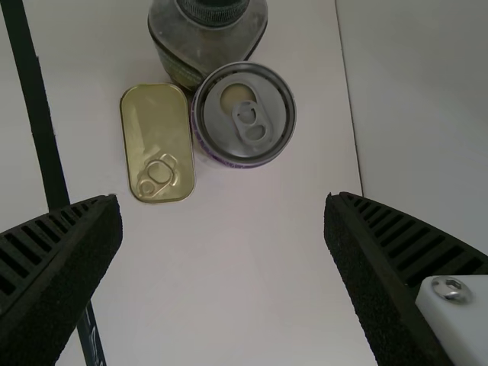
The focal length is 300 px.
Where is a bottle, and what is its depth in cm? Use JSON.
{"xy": [210, 45], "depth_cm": 17.1}
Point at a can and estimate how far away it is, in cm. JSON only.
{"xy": [244, 114], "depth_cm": 15.9}
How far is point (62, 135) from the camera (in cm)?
28.3
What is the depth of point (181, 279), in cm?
30.7
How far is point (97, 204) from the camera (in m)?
0.102
